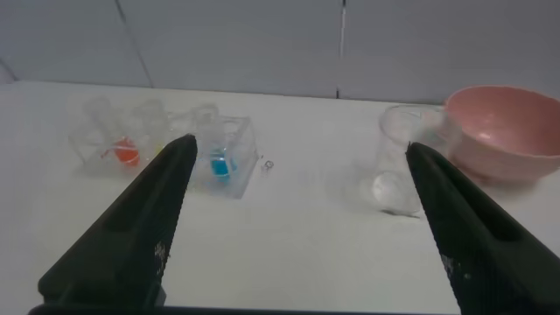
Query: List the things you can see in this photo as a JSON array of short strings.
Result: ["black gripper fingers", "white table", "clear container with red, yellow and blue parts", "clear cup-like object", "pink bowl", "grey wall or panel"]
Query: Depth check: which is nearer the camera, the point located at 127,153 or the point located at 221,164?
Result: the point located at 221,164
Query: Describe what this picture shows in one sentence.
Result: Two black gripper fingers reach over a white table that holds a clear container with red, yellow and blue parts on the left, and a clear cup-like object and a pink bowl on the right.
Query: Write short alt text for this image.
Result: A black gripper over a white table with clear containers and a pink bowl.
